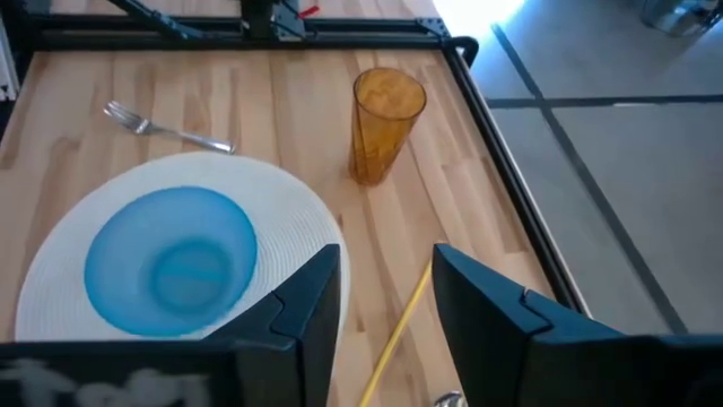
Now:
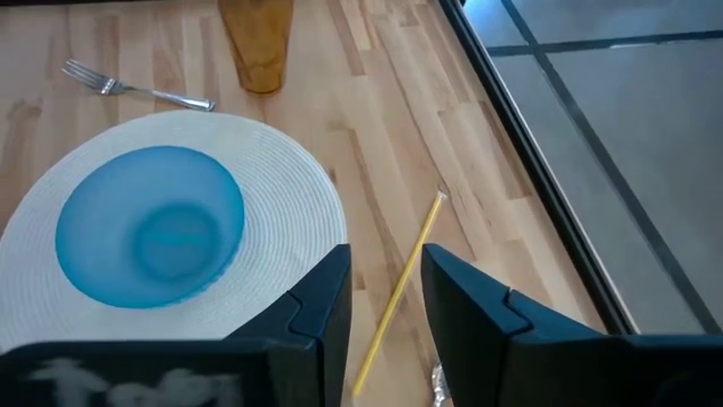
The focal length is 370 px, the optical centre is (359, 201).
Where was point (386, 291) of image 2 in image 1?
[385, 334]
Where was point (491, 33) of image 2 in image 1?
[499, 88]
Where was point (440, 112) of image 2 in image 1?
[443, 166]
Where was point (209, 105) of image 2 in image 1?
[230, 148]
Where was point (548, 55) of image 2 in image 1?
[553, 110]
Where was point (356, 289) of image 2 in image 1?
[356, 332]
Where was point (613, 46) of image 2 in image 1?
[617, 105]
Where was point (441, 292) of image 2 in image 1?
on the gripper
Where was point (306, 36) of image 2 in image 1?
[324, 90]
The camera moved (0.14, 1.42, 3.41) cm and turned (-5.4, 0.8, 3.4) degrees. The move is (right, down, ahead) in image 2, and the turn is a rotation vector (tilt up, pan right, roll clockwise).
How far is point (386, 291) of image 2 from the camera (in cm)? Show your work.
Match in image 1: (385, 334)
Lens distortion: small
Corrected for the turn = (385, 334) rotated by (5.4, -0.8, -3.4) degrees = (386, 294)
Parallax in y = 294 - 291 = 3 px, too small to triangulate
Depth ≈ 43.0 cm
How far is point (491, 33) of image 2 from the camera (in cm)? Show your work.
Match in image 1: (499, 88)
Lens distortion: small
Corrected for the turn = (499, 88) rotated by (5.4, -0.8, -3.4) degrees = (490, 41)
Parallax in y = 41 - 33 = 8 px, too small to triangulate
Depth ≈ 194.9 cm
